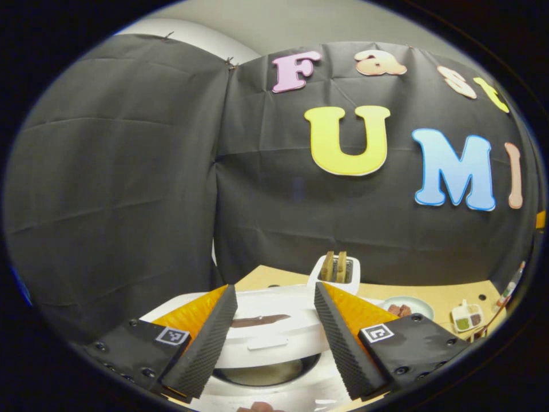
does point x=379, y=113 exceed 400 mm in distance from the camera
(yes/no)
Yes.

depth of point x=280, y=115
769 mm.

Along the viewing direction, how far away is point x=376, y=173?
594 mm.

